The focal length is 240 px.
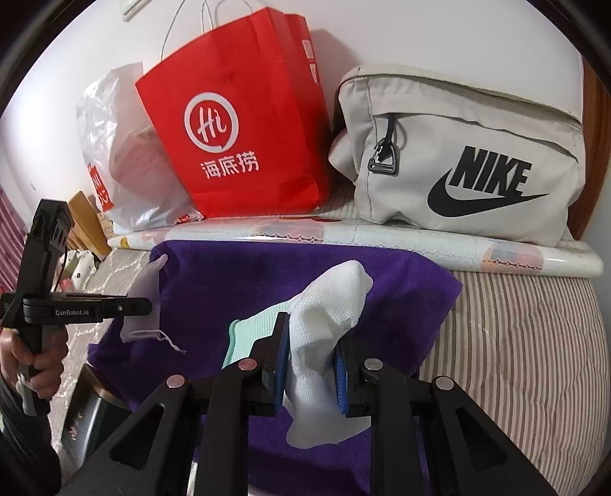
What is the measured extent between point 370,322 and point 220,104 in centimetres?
28.0

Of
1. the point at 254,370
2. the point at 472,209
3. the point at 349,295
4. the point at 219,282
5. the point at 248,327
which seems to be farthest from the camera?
the point at 219,282

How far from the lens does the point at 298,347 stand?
88 mm

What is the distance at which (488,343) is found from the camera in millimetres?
157

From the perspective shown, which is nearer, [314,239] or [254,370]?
[254,370]

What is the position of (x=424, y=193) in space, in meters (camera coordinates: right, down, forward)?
(0.111, -0.065, 0.205)

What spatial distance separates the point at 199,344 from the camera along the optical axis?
0.209 m

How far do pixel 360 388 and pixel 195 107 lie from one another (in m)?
0.320

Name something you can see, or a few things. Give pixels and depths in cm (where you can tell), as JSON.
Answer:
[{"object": "red paper bag", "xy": [236, 126], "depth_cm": 23.5}, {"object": "rolled sheet", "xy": [382, 240], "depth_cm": 21.4}, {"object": "white plastic bag", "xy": [114, 152]}, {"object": "grey Nike bag", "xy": [462, 152], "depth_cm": 16.9}, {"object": "purple towel", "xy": [236, 274], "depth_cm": 25.6}]

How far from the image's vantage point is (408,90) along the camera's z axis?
0.172 meters

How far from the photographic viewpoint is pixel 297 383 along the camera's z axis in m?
0.086

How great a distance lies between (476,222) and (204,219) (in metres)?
0.408

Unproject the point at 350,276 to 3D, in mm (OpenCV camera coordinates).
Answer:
(18, 8, 106)

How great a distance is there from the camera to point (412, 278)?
0.603 feet

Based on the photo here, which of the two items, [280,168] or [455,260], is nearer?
[455,260]

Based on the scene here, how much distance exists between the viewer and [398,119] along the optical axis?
0.624 feet

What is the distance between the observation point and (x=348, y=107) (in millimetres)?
214

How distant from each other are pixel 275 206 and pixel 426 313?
236 mm
